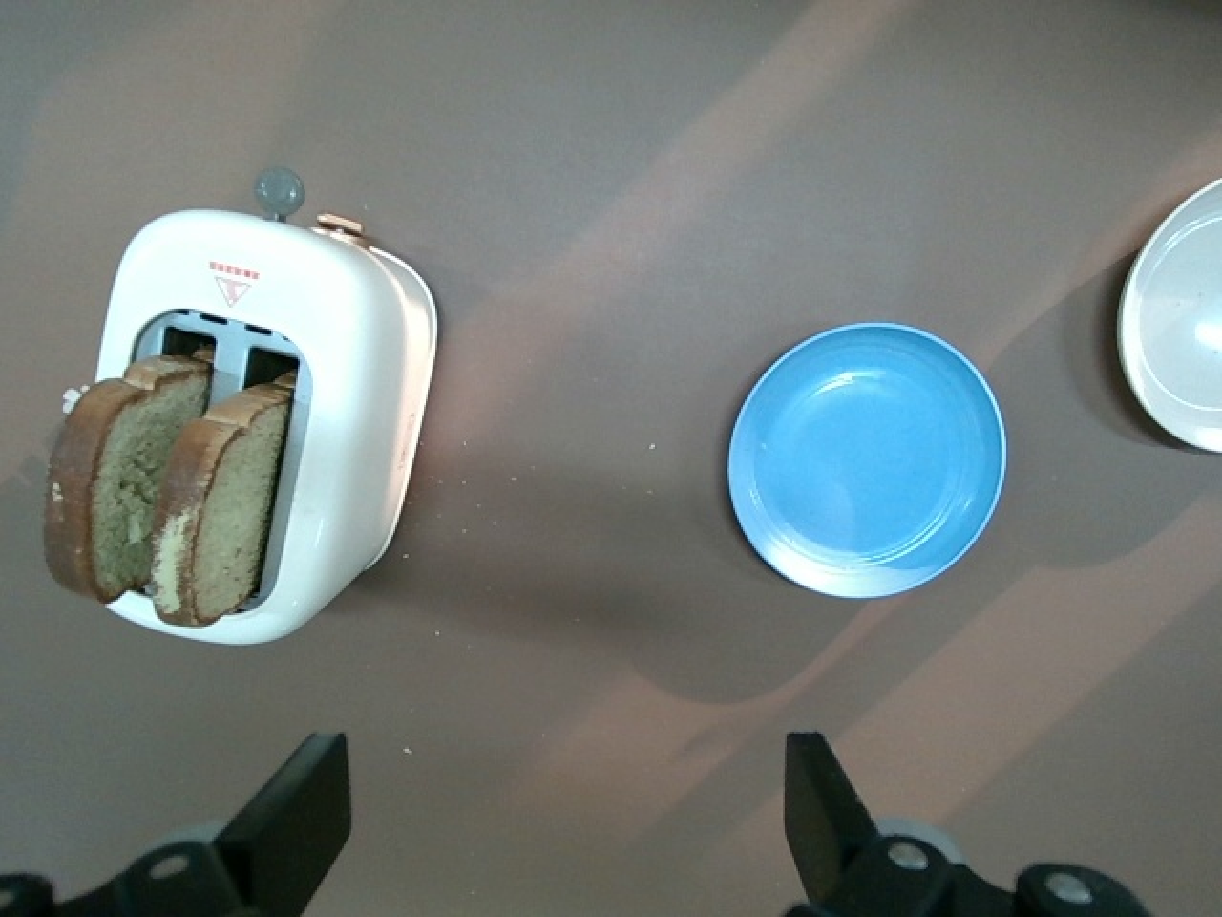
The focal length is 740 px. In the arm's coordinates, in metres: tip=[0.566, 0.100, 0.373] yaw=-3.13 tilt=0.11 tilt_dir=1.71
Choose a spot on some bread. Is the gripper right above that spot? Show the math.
Bread: pixel (121, 430)
Spot straight below the gripper: (595, 446)
Gap right in the picture ≈ -0.197 m
Gap up in the picture ≈ 0.050 m
Picture right, in the arm's axes = (cos(yaw), sin(yaw)) = (cos(-3.13), sin(-3.13)) = (-1.000, -0.012)
Picture up, in the arm's axes = (-sin(yaw), cos(yaw)) = (0.012, -1.000)
Move = gap right * picture right + gap up * picture up = -0.197 * (-1.000, -0.012) + 0.050 * (0.012, -1.000) = (0.198, -0.048) m
New position = tip + move = (0.566, 0.100) + (0.198, -0.048) = (0.764, 0.052) m
Length of the move = sqrt(0.198^2 + (-0.048)^2) = 0.204 m
Lined up (within 0.02 m)? 0.204 >= 0.02, so no
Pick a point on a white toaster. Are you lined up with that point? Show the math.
White toaster: pixel (287, 297)
Spot straight below the gripper: (595, 446)
Gap right in the picture ≈ -0.145 m
Gap up in the picture ≈ 0.106 m
Picture right, in the arm's axes = (cos(yaw), sin(yaw)) = (cos(-3.13), sin(-3.13)) = (-1.000, -0.012)
Picture up, in the arm's axes = (-sin(yaw), cos(yaw)) = (0.012, -1.000)
Move = gap right * picture right + gap up * picture up = -0.145 * (-1.000, -0.012) + 0.106 * (0.012, -1.000) = (0.146, -0.104) m
New position = tip + move = (0.566, 0.100) + (0.146, -0.104) = (0.712, -0.004) m
Length of the move = sqrt(0.146^2 + (-0.104)^2) = 0.179 m
Lined up (within 0.02 m)? 0.179 >= 0.02, so no
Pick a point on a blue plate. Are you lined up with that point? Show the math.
Blue plate: pixel (867, 444)
Spot straight below the gripper: (595, 446)
Gap right in the picture ≈ 0.200 m
Gap up in the picture ≈ -0.002 m
Picture right, in the arm's axes = (cos(yaw), sin(yaw)) = (cos(-3.13), sin(-3.13)) = (-1.000, -0.012)
Picture up, in the arm's axes = (-sin(yaw), cos(yaw)) = (0.012, -1.000)
Move = gap right * picture right + gap up * picture up = 0.200 * (-1.000, -0.012) + (-0.002) * (0.012, -1.000) = (-0.200, 0.000) m
New position = tip + move = (0.566, 0.100) + (-0.200, 0.000) = (0.366, 0.100) m
Length of the move = sqrt((-0.200)^2 + 0.000^2) = 0.200 m
Lined up (within 0.02 m)? 0.200 >= 0.02, so no
